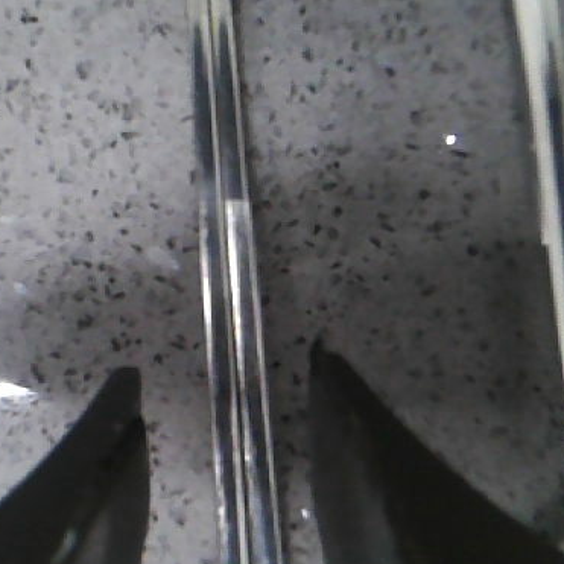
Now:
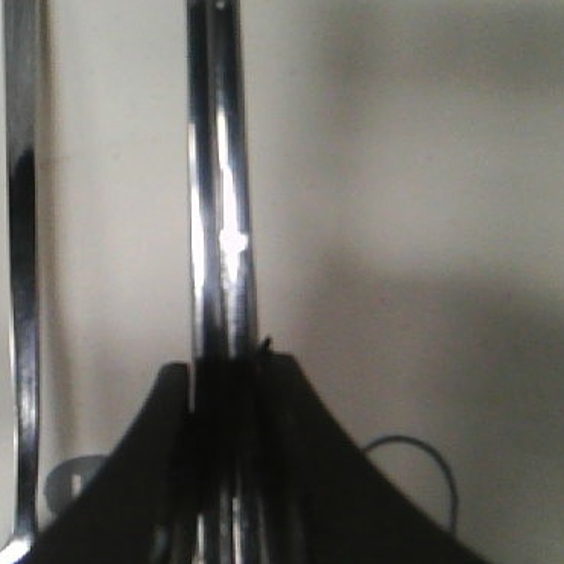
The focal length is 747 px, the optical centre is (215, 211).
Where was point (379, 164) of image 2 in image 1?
out of view
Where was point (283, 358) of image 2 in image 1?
on the gripper
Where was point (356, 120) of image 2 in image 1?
out of view
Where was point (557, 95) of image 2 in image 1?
out of view
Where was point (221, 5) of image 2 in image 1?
moved
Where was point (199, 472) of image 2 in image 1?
on the gripper
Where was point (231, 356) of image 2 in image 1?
on the gripper
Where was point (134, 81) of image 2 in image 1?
out of view
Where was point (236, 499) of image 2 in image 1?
on the gripper
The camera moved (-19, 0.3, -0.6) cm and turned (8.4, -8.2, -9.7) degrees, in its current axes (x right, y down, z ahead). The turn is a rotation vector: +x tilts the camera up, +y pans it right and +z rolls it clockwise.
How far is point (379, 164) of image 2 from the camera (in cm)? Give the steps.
Same point in image 1: out of view, so can't triangulate
Estimated depth ≈ 16.9 cm
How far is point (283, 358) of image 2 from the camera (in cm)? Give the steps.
Same point in image 1: it moves with the camera, so can't triangulate
Estimated depth ≈ 11.4 cm
